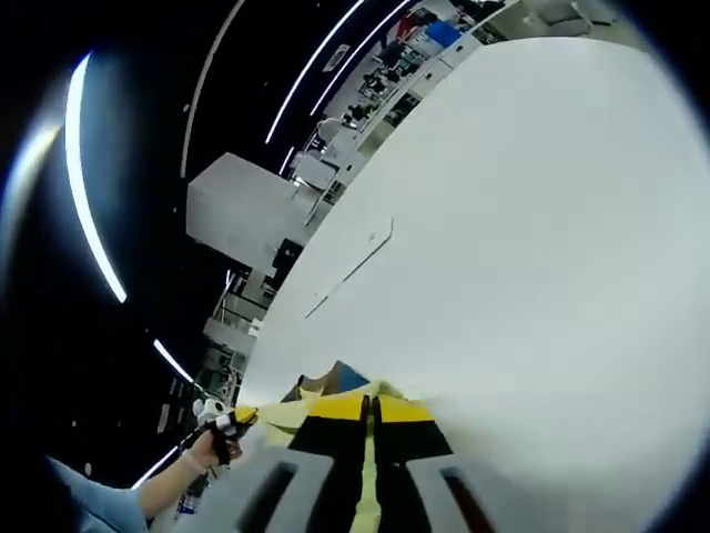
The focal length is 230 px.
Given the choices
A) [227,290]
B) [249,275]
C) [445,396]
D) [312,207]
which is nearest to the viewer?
[445,396]

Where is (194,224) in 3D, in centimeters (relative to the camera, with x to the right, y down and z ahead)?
(-265.5, -91.8, 281.2)

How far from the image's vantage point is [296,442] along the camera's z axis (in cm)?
6.5

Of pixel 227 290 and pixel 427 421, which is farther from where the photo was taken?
pixel 227 290

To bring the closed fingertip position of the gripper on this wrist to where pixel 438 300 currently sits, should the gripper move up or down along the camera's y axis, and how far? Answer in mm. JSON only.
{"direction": "up", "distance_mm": 43}

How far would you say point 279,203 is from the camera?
294.2 centimetres

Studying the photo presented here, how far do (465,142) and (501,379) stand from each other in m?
0.268

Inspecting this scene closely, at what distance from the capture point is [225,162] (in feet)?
8.900

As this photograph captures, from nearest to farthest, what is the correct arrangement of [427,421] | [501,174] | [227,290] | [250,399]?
[427,421] → [501,174] → [250,399] → [227,290]

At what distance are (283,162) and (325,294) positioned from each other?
6049 millimetres

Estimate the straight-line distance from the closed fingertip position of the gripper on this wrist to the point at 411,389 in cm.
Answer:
3.4

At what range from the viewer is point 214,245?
3113mm

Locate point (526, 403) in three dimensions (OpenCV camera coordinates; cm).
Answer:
(7.3, 5.5, 7.9)

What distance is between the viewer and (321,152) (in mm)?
2277

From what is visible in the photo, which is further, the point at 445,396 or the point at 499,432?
the point at 445,396

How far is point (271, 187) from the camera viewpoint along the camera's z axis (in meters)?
2.994

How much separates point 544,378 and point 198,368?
657.8cm

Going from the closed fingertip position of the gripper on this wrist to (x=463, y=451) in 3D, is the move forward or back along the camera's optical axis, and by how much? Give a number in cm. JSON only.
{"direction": "back", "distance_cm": 3.6}

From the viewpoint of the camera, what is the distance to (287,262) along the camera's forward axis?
9.186ft

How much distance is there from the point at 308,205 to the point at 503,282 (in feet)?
8.779

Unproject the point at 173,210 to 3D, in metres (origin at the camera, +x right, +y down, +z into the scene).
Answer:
(-2.748, -1.052, 2.360)

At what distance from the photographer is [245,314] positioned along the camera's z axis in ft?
18.383

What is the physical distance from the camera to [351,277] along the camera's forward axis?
0.366 metres

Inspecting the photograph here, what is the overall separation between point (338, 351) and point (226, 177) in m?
3.473

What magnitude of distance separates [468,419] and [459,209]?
0.560 feet

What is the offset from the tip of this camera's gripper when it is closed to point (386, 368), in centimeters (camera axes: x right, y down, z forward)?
(0.5, 1.4, 5.7)

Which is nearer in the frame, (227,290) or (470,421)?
(470,421)
